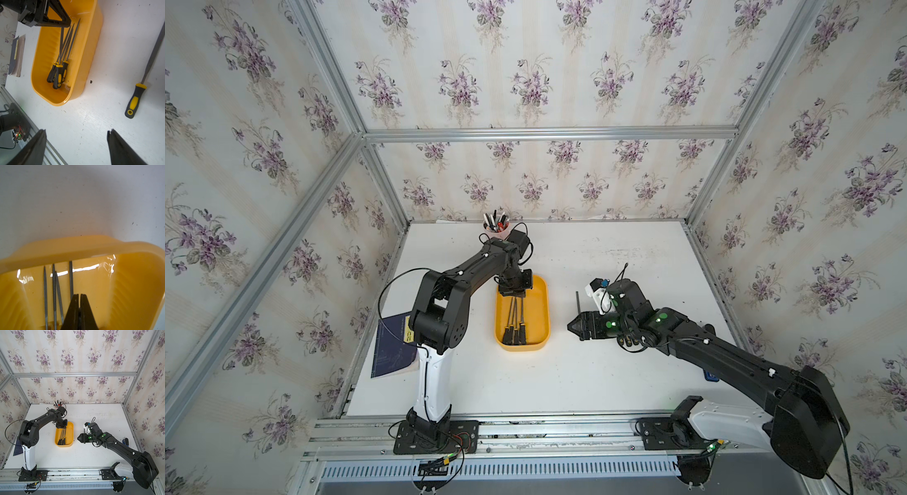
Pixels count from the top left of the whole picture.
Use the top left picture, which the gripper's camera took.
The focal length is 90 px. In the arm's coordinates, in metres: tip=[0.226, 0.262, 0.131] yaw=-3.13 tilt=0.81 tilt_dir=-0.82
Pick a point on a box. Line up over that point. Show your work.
Box: at (86, 49)
Where the gripper would land: (109, 112)
Gap right in the image ≈ -0.026 m
Gap up in the image ≈ 0.117 m
Image right, in the arm's axes = (cos(yaw), sin(yaw)) = (cos(-3.13), sin(-3.13)) = (-1.000, -0.012)
Image up, in the arm's axes = (-sin(yaw), cos(yaw)) = (0.012, -1.000)
Move = gap right × image right + gap up × image up = -0.026 × (-1.000, -0.012) + 0.117 × (0.012, -1.000) = (0.027, -0.117) m
Target = tip + move = (0.226, 0.262) + (0.027, -0.117) = (0.253, 0.145) m
Distance to move = √(0.027² + (-0.117)²) = 0.120 m
Already lined up (within 0.02 m)? 0.120 ≥ 0.02, so no
